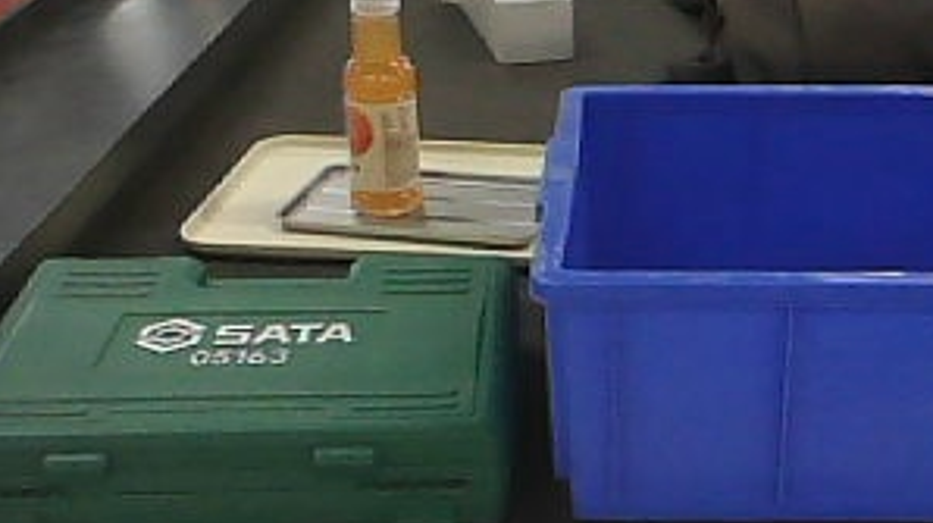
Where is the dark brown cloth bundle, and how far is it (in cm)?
(803, 23), 157.2 cm
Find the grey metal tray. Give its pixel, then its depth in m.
(458, 211), 1.375 m
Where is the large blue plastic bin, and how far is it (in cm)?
(762, 305), 86.3 cm
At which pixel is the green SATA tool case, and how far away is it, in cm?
(79, 399), 94.8 cm
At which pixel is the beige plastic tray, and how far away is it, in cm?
(242, 208), 138.3 cm
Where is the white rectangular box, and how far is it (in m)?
(524, 17), 1.765 m
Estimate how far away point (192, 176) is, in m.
1.478
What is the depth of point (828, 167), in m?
1.182
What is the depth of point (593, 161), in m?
1.174
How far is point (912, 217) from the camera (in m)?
1.188
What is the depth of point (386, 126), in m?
1.330
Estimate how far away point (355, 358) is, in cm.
99.0
